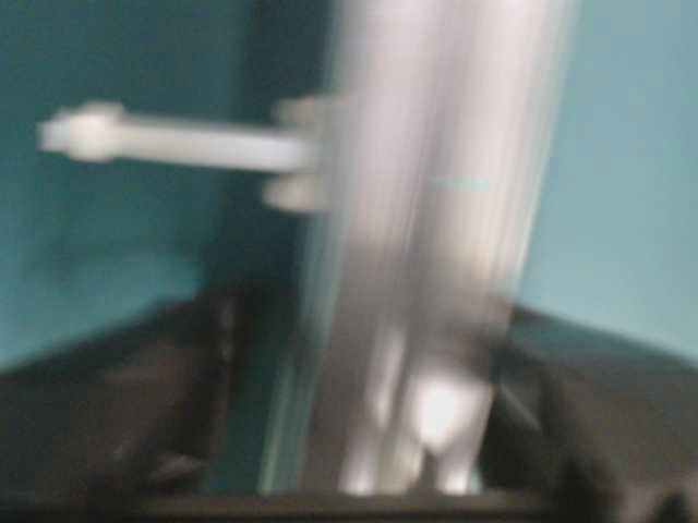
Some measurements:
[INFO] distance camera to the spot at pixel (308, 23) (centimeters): 15.3
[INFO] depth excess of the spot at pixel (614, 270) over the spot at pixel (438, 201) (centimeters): 5.2
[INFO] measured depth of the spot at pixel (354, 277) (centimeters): 11.9
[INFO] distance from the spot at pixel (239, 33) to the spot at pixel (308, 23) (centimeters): 1.5
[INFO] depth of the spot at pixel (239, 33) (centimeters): 15.3
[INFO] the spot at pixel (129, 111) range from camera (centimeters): 15.4
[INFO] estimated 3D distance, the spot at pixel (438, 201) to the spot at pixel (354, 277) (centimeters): 1.9
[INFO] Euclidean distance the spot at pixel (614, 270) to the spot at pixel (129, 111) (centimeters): 12.1
